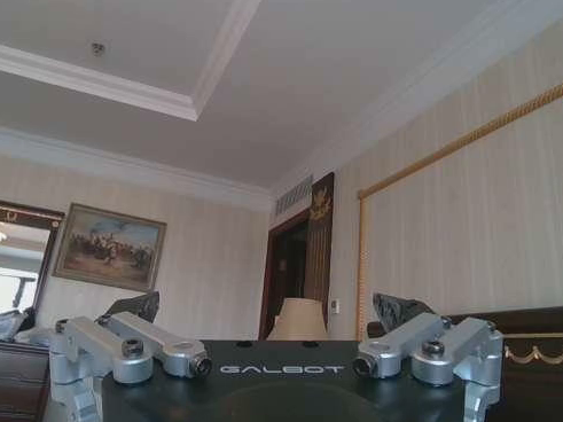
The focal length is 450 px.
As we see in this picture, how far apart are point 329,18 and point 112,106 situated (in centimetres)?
167.8

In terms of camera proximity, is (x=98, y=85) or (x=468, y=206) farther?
(x=98, y=85)

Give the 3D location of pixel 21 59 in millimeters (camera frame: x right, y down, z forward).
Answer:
(-1680, -983, 2733)

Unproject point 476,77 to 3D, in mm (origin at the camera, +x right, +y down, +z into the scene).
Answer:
(891, -615, 2112)

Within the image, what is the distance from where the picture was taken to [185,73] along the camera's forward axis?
2843 millimetres

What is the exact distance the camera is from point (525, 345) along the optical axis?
1.570m

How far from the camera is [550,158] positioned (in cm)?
168.5

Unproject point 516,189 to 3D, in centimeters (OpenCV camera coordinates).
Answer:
(89.9, -8.3, 179.1)

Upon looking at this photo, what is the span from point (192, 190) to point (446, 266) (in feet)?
8.448

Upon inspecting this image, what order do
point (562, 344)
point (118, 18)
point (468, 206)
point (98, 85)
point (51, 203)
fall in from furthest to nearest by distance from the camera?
point (51, 203), point (98, 85), point (118, 18), point (468, 206), point (562, 344)

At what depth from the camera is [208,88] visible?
2836mm

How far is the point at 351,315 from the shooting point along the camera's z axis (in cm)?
266.0

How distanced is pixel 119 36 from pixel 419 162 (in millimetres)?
1830

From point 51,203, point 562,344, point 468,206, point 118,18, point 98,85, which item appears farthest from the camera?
point 51,203

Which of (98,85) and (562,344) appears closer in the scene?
(562,344)

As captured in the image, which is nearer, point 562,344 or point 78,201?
point 562,344

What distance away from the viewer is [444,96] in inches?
90.44

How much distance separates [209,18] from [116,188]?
1.961 m

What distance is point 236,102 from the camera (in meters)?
2.914

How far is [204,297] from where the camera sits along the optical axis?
3853 mm

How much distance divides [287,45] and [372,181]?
3.136 ft

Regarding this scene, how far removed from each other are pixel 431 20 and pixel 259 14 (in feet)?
2.649

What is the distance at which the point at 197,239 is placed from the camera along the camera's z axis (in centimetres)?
396.4
